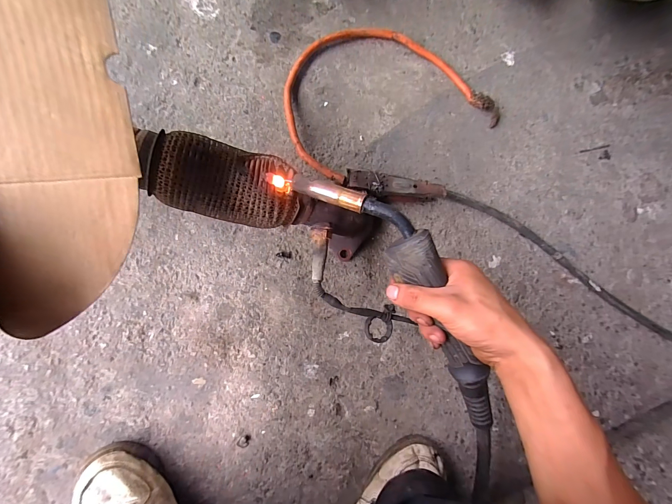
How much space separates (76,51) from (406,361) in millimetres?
485

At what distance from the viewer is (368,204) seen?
0.283m

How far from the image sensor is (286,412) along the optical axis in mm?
433

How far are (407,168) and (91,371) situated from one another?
0.523 meters

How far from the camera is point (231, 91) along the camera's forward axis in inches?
17.36

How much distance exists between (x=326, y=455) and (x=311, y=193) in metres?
0.378

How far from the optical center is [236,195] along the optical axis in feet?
0.973

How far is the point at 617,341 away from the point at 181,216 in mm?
742

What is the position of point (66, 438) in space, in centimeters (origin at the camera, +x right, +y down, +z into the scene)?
(-34.5, 23.9, 39.1)

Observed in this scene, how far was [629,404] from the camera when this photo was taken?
528mm

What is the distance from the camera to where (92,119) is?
20.9 centimetres

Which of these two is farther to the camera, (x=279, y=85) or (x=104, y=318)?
(x=279, y=85)

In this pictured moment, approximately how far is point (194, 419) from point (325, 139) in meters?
0.438

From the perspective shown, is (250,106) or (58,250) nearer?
(58,250)

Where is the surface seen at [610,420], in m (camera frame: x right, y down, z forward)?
(0.464, 0.285, 0.516)

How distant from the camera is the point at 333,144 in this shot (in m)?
0.462

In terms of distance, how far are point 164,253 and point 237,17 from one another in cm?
36.2

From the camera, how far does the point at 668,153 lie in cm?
56.8

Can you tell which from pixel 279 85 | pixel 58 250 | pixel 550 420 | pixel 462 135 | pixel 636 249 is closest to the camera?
pixel 58 250

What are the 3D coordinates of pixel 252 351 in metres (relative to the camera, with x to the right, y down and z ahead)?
(-0.117, 0.141, 0.430)

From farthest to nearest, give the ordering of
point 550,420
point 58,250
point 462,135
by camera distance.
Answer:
point 462,135, point 550,420, point 58,250

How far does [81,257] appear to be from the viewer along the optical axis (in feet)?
0.708
